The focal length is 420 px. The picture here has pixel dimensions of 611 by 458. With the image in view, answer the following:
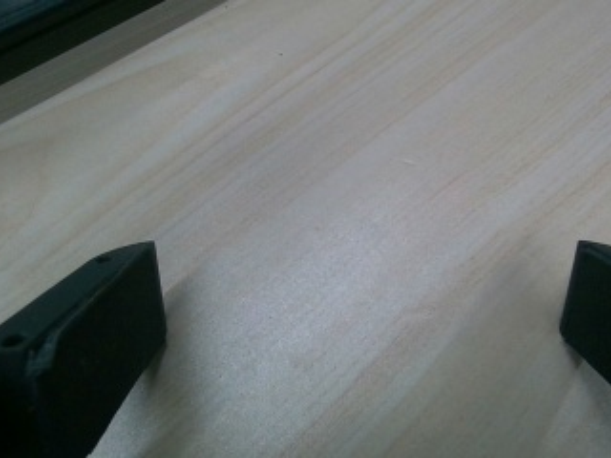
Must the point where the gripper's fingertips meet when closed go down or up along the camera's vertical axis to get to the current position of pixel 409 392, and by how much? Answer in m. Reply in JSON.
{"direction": "down", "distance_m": 0.033}

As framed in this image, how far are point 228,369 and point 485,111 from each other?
121 mm

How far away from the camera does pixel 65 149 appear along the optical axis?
5.73 inches

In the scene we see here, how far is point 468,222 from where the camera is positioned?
12.3 cm

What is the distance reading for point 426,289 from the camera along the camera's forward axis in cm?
11.5

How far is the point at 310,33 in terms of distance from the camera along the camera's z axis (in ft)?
0.54

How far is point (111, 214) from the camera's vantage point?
132 millimetres

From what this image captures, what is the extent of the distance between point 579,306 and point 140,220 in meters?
0.12

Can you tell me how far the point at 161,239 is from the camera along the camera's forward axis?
0.417 ft

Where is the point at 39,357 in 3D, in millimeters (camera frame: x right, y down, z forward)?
(-34, 17, 54)

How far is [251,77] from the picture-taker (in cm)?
15.7

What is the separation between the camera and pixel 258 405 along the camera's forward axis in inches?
4.07

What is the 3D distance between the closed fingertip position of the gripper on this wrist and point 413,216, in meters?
0.03

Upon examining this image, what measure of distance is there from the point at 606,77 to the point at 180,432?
184mm

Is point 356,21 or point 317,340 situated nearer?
point 317,340

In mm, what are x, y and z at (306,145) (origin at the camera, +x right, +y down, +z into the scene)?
(0, -28, 139)

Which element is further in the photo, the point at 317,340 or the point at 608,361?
the point at 317,340

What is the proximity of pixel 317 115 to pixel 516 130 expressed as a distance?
6.9 centimetres

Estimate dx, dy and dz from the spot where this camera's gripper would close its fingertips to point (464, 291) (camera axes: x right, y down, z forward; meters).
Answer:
(0.030, 0.010, 0.000)

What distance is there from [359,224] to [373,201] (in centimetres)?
1.0

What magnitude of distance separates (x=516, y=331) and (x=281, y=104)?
0.11 meters

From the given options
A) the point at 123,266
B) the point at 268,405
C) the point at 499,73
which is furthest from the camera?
the point at 499,73

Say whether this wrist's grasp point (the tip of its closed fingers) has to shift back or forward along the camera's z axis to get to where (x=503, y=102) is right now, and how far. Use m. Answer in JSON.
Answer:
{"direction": "forward", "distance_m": 0.034}

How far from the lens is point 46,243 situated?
0.13 meters

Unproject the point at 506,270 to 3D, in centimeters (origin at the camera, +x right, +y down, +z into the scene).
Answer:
(5.8, 1.2, 11.6)

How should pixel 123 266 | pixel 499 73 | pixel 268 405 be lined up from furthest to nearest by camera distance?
pixel 499 73 → pixel 268 405 → pixel 123 266
